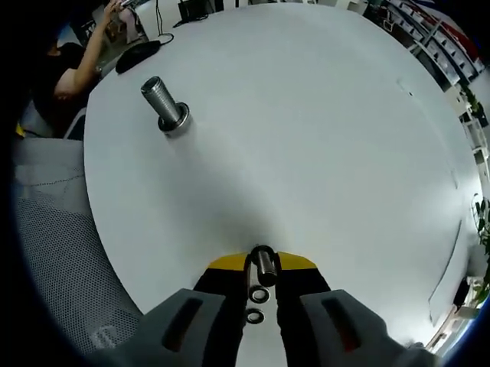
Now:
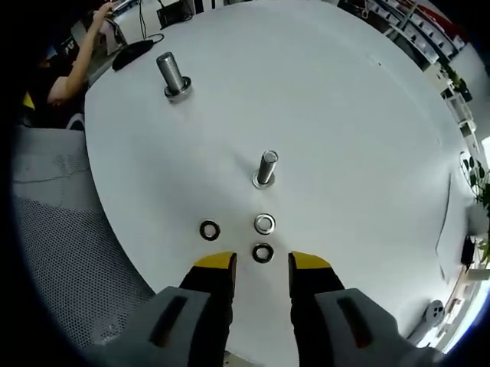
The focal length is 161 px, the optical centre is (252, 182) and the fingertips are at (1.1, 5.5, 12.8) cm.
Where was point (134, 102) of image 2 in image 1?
[132, 123]
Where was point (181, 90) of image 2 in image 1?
[178, 122]
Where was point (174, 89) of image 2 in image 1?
[170, 122]
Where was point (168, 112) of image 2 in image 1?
[164, 147]
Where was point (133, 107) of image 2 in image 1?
[130, 129]
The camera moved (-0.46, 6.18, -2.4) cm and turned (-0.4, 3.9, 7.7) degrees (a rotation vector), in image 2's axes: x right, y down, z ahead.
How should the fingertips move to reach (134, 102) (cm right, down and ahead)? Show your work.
Same point in image 1: (132, 123)
Lens distortion: too large to triangulate
Estimated depth ≈ 17.5 cm
Right of the camera ≈ -18.2 cm
Down from the camera ≈ -12.3 cm
From the fingertips = (right, down, depth) - fingertips = (-18.2, -12.3, 17.5) - (1.1, 5.5, 12.8) = (-19.3, -17.8, 4.7) cm
Between the fingers? no
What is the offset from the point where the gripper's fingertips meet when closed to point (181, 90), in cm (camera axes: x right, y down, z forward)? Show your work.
Same point in image 1: (178, 122)
Lens distortion: too large to triangulate
Estimated depth ≈ 15.6 cm
Right of the camera ≈ -8.6 cm
Down from the camera ≈ -11.0 cm
From the fingertips = (right, down, depth) - fingertips = (-8.6, -11.0, 15.6) - (1.1, 5.5, 12.8) = (-9.7, -16.5, 2.8) cm
Between the fingers? no
